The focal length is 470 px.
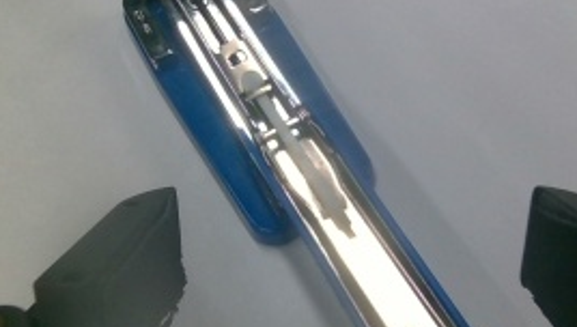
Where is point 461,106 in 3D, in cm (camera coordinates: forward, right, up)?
(17.8, 6.6, 2.2)

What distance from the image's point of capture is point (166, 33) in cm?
19.0

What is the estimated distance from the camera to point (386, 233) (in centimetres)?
12.8

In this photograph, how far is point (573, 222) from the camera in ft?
0.26

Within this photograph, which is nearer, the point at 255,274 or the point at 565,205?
the point at 565,205

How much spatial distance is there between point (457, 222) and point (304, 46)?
0.10 m

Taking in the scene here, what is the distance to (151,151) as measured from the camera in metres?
0.19

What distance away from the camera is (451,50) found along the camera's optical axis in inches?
7.45

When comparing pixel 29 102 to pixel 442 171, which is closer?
pixel 442 171

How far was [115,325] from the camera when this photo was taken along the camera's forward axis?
0.07 meters

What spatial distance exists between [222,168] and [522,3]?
142 millimetres

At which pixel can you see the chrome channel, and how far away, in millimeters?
(328, 196), 135 millimeters

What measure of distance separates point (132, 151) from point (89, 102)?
3.3 cm

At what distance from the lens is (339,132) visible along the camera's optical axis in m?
0.17

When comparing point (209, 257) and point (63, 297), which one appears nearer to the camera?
point (63, 297)

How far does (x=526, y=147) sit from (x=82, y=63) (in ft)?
0.61

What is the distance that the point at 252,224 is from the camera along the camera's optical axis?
0.16 metres

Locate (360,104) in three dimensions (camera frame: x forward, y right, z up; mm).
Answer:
(184, 28, 23)
